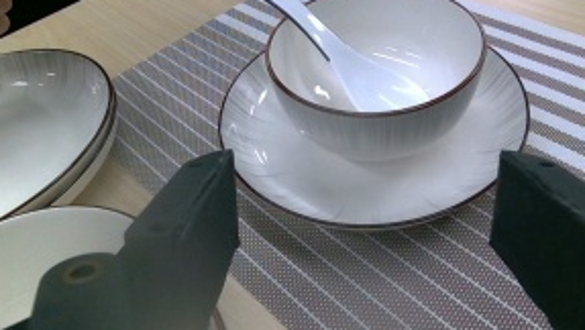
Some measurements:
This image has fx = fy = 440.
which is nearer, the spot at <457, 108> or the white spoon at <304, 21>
The spot at <457, 108>.
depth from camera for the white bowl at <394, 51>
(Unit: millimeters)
266 mm.
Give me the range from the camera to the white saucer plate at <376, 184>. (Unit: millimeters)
252 mm.
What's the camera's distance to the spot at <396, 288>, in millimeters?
216 mm.
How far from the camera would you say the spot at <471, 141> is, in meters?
0.261 m.
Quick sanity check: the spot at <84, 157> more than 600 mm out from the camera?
Nope.
